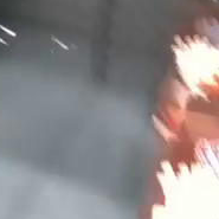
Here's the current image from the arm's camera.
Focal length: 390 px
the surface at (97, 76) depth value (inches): 18.1
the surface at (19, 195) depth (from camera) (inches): 13.1
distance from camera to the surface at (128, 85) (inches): 17.8
